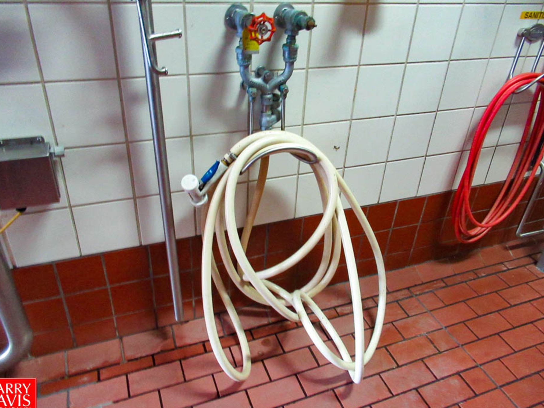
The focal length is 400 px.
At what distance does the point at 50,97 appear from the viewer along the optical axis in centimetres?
101

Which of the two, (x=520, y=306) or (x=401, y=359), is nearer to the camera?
(x=401, y=359)

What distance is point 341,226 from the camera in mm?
1228

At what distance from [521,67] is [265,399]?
1.50 meters

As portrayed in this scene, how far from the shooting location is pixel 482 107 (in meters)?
1.56

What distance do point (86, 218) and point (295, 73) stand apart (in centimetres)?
76

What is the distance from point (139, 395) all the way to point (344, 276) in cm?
91

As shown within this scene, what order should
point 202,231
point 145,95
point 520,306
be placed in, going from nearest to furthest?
1. point 145,95
2. point 202,231
3. point 520,306

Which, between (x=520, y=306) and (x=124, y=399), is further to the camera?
(x=520, y=306)

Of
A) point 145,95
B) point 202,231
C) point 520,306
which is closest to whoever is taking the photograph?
point 145,95

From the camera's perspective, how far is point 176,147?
119cm

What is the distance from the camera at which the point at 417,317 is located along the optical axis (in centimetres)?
161

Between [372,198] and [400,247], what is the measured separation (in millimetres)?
346

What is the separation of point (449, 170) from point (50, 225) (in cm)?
147

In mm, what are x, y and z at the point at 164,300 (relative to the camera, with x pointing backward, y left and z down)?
(-1446, 387, 346)

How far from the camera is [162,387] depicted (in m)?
1.30

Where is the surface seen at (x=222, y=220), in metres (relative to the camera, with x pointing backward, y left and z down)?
(-1.28, 0.16, 0.05)

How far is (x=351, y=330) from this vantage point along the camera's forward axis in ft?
5.03

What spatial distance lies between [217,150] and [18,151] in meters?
0.53

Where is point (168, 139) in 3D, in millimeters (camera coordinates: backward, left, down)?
(-1168, 299, -188)

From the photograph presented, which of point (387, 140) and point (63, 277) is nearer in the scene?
point (63, 277)

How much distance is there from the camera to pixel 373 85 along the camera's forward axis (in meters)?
1.35

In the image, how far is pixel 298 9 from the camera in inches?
44.4
